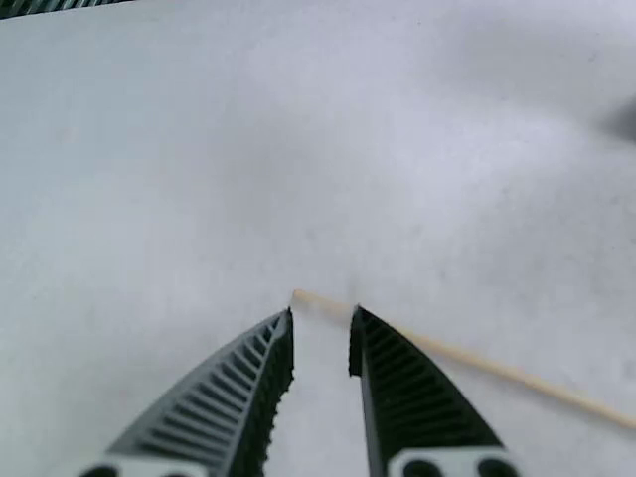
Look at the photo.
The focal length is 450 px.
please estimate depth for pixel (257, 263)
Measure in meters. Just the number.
0.237

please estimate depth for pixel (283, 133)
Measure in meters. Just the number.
0.284

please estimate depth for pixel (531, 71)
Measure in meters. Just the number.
0.280

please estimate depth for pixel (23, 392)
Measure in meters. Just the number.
0.219

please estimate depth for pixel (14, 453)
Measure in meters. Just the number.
0.203

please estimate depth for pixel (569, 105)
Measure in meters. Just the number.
0.261

